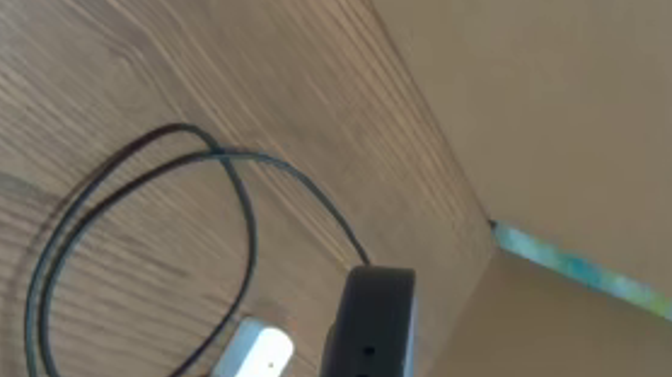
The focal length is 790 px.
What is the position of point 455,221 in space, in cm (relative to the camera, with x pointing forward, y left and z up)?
(89.6, -13.6, -3.8)

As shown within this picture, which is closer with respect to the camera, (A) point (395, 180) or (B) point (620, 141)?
(B) point (620, 141)

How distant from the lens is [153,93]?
19.22 inches

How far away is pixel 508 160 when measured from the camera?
0.778m

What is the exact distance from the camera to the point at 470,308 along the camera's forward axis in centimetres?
100.7

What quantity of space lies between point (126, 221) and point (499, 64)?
0.307 meters

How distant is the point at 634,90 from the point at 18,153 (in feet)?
1.311

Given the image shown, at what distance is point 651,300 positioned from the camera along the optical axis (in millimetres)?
904

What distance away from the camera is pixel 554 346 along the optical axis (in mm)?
944

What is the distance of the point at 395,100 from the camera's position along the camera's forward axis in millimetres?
711

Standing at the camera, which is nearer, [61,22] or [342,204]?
[61,22]

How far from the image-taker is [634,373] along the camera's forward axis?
0.895 m

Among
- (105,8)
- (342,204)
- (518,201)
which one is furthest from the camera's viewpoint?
(518,201)

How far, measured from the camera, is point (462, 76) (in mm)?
665

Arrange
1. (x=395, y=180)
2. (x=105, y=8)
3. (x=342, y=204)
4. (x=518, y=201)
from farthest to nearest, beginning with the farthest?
(x=518, y=201)
(x=395, y=180)
(x=342, y=204)
(x=105, y=8)

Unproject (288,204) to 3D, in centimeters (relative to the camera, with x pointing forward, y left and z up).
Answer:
(63.7, 3.8, -1.3)

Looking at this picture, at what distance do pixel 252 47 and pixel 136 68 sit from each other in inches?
3.87

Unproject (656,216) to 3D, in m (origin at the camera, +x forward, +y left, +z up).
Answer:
(0.698, -0.285, -0.025)

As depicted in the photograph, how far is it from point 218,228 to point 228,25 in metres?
0.149

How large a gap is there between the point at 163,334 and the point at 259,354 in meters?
0.088

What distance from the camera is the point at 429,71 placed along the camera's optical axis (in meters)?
0.694

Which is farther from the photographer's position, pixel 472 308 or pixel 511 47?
pixel 472 308

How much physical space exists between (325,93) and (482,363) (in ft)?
1.599
